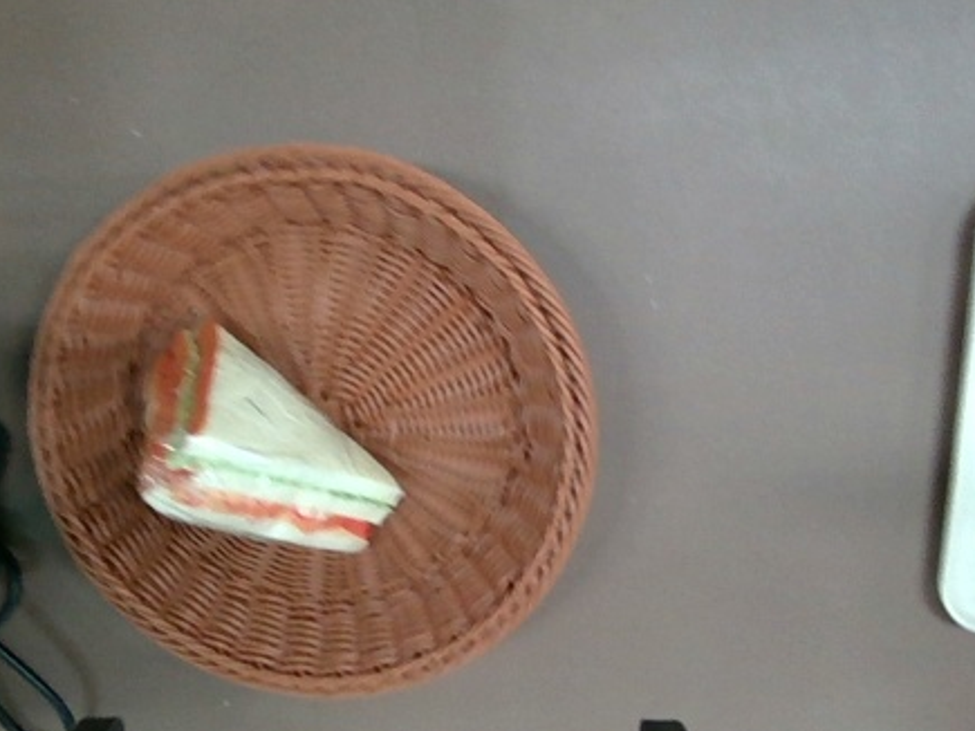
Is the round reddish-brown wicker basket near x=471, y=353 less likely than the sandwich to fit entirely within the robot hand?
=> yes
Which way should the camera pan to bring the sandwich to the middle of the frame: left or right?
=> left
Could the robot's hand more easily wrap fully around the round reddish-brown wicker basket near x=471, y=353 than around the sandwich?
=> no
